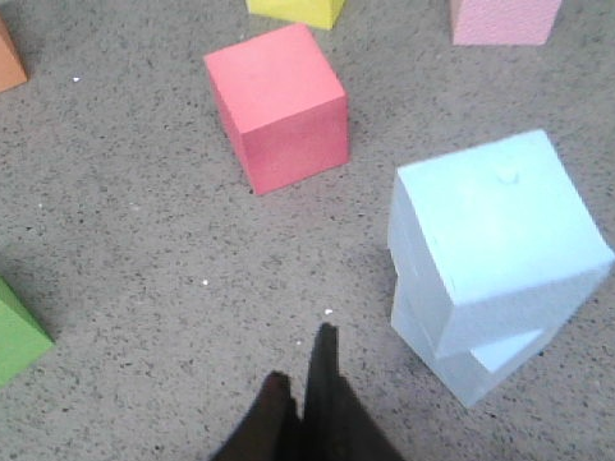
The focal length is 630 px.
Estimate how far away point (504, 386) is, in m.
0.319
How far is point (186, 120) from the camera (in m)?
0.409
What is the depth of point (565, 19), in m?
0.428
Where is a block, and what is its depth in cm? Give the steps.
Location: (279, 92)
Edges: (258, 36), (308, 175)
Size in the image = √((308 − 258)² + (175 − 36)²) = 148 px
Real size ≈ 8.3 cm
Depth = focal length × real size ÷ size in the image = 630 × 8.3 ÷ 148 = 35.3 cm
